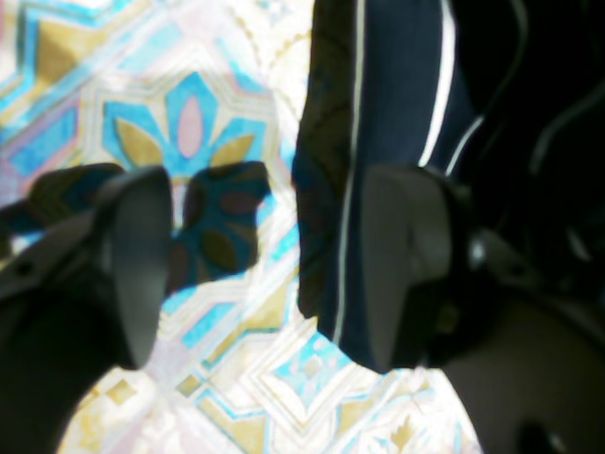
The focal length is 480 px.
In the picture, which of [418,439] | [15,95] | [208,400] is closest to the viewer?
[15,95]

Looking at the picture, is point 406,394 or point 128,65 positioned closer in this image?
point 128,65

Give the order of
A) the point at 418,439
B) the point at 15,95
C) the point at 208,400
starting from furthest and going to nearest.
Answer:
the point at 418,439
the point at 208,400
the point at 15,95

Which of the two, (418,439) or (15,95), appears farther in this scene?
(418,439)

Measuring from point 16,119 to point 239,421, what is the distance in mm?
130

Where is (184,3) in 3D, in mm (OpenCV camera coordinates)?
(-34, -65, 138)

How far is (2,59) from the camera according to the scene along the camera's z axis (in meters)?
0.120

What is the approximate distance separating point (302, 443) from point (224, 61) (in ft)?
0.506

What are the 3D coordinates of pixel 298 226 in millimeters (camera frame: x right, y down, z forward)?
(-2, 0, 174)

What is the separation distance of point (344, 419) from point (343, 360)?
0.029m

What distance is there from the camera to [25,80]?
123mm

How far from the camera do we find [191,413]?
0.172m

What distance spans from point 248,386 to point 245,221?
0.065 meters

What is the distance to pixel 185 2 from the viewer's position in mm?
138

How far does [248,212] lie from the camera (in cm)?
16.4

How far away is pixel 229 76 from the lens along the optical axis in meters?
0.150

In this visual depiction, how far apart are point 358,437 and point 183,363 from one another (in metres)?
0.098

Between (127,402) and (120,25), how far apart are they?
0.391 ft

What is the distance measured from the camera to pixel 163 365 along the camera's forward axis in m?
0.162

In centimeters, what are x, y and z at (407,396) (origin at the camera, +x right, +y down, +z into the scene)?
(5.0, 8.1, 22.8)

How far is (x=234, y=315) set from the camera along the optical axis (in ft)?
0.561

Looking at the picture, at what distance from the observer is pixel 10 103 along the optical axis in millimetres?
123

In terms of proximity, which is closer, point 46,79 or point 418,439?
point 46,79
